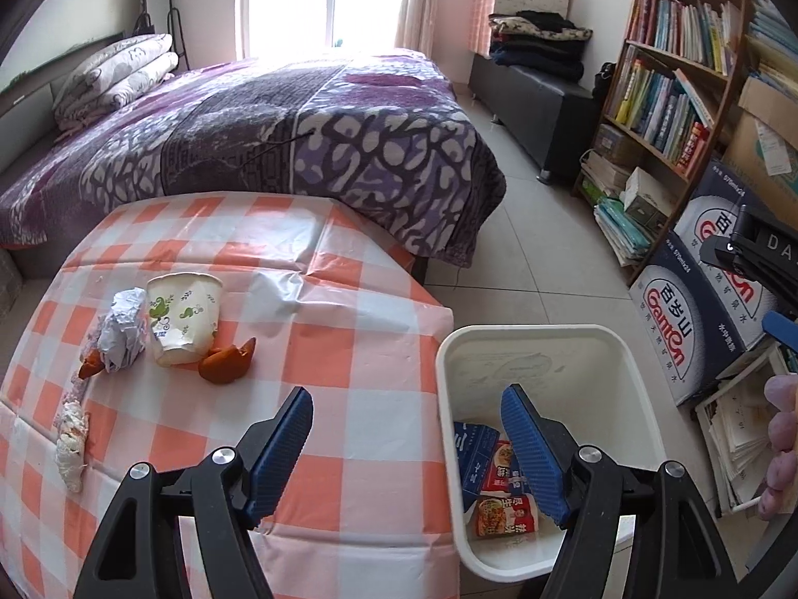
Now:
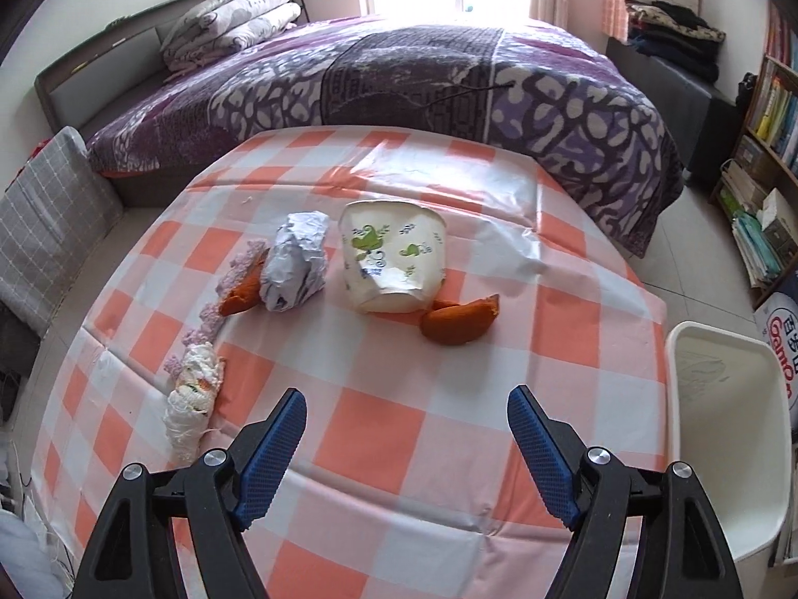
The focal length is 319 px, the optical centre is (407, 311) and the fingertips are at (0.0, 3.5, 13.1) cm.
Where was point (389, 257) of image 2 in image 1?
[172, 321]
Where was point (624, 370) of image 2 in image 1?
[379, 386]
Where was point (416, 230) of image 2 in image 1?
[193, 295]
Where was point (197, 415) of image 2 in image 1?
[73, 454]
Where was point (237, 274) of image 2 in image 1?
[91, 345]
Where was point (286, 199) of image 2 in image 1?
[124, 276]
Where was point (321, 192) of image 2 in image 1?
[146, 267]
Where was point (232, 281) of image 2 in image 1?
[88, 351]
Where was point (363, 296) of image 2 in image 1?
[158, 353]
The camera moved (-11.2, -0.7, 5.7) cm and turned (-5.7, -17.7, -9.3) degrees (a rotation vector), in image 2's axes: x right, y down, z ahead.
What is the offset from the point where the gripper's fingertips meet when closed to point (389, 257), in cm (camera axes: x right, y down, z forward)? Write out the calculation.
In image 1: (172, 321)
Lens distortion: too large to triangulate
Depth by eye ≈ 21.4 cm
Right of the camera = (x - centre x) · depth / focal length = (389 - 407) · 21.4 / 319 = -1.2 cm
Down from the camera = (y - centre y) · depth / focal length = (257 - 311) · 21.4 / 319 = -3.6 cm
From the fingertips = (right, down, depth) - fingertips = (-1.2, -3.6, 21.4) - (0.0, 3.5, 13.1) = (-1.2, -7.1, 8.3) cm
If I closed now, would that point be between the fingertips? no
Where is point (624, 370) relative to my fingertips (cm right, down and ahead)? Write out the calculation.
In image 1: (379, 386)
Lens distortion: too large to triangulate
Depth by eye ≈ 19.1 cm
Right of the camera ≈ 15.9 cm
Down from the camera ≈ 4.3 cm
From the fingertips = (right, down, depth) - fingertips = (15.9, 4.3, 19.1) - (0.0, 3.5, 13.1) = (15.9, 0.8, 6.0) cm
If I closed now, would that point be between the fingertips? no
